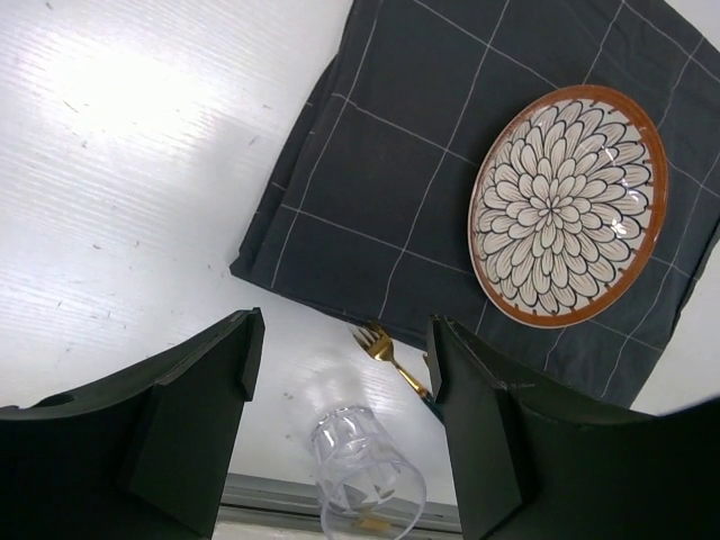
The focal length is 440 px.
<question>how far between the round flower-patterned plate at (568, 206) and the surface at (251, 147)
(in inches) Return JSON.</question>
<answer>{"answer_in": 11.2}</answer>
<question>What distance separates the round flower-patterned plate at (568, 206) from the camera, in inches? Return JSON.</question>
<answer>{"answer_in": 15.9}</answer>
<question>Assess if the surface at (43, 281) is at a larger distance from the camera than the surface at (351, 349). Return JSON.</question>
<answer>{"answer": false}</answer>
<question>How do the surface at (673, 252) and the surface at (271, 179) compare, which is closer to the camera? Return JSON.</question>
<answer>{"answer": "surface at (271, 179)"}</answer>
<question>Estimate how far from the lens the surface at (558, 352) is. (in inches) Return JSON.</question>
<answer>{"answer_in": 17.5}</answer>
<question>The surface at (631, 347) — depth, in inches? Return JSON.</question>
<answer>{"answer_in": 18.9}</answer>
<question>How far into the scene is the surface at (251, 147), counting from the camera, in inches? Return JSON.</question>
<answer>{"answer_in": 12.6}</answer>
